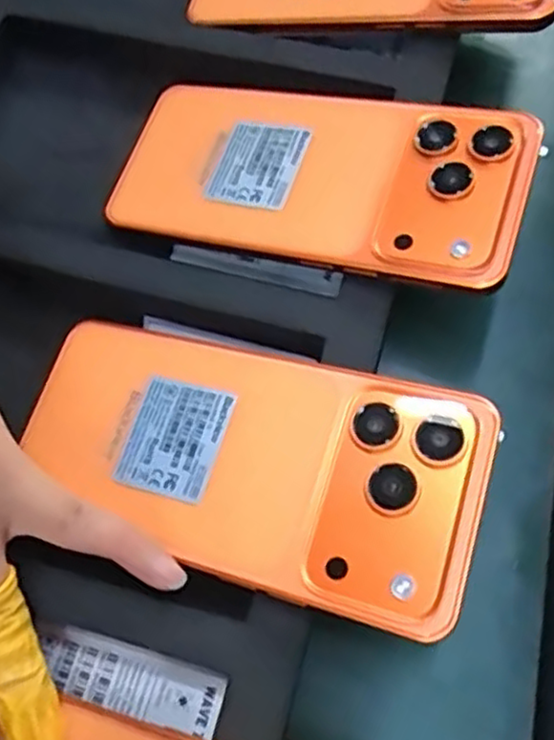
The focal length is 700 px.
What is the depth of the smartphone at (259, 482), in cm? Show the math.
Edge pixels: (26, 424), (478, 528)
Actual size across the line of sight ≈ 15.7 cm
Size in pixels = √((478 − 26)² + (528 − 424)²) = 464 px
Depth = focal length × actual size / size in pixels = 700 × 15.7 / 464 = 23.7 cm
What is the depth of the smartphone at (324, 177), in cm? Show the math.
Edge pixels: (133, 146), (526, 205)
Actual size across the line of sight ≈ 15.9 cm
Size in pixels = √((526 − 133)² + (205 − 146)²) = 397 px
Depth = focal length × actual size / size in pixels = 700 × 15.9 / 397 = 28.0 cm
